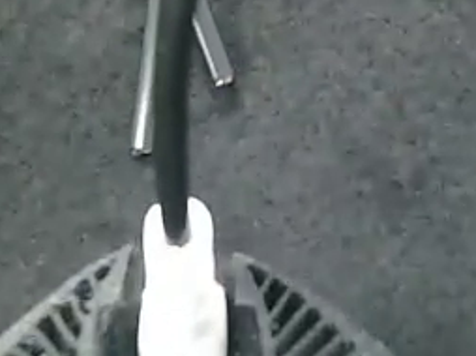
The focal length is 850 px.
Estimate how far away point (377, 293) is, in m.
0.155
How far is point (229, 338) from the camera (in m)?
0.123
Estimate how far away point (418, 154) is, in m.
0.162
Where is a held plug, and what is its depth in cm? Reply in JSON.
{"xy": [177, 341], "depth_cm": 11.9}
